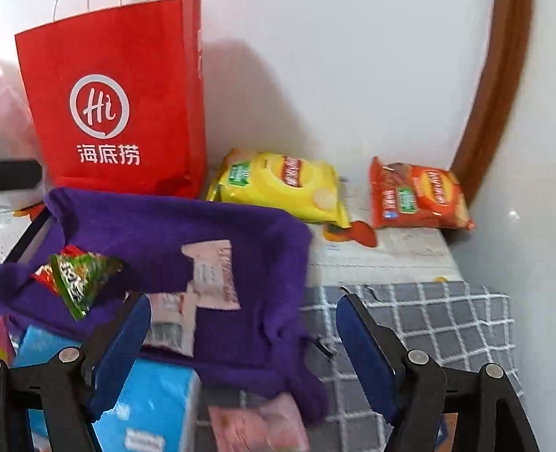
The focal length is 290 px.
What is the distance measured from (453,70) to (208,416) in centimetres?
57.8

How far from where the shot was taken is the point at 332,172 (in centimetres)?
43.5

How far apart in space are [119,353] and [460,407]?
10.1 centimetres

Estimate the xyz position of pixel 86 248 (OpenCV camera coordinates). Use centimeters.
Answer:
(-23.4, 2.9, 30.3)

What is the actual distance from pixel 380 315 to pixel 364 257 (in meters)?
0.089

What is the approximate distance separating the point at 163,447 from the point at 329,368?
0.531 feet

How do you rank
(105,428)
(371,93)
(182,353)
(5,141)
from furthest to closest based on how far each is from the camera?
(371,93)
(5,141)
(182,353)
(105,428)

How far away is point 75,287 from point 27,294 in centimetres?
8.9

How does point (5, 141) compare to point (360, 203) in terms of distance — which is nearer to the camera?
point (5, 141)

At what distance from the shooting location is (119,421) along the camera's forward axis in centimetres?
13.9

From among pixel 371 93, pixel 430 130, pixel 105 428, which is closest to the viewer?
pixel 105 428

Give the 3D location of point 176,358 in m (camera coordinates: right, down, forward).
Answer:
(-0.083, 0.114, 0.219)

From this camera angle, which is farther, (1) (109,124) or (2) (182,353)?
(1) (109,124)

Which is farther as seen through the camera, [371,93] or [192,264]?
[371,93]

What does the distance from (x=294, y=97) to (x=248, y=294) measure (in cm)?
29.4

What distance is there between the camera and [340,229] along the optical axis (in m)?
0.401

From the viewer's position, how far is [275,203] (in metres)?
0.372

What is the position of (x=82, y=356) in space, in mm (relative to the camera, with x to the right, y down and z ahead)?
(-53, 37, 62)

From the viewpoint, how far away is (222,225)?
352mm

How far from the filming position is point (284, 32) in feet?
1.136

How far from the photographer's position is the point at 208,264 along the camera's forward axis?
0.951ft

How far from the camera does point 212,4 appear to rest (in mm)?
310

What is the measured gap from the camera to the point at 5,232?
29.3cm
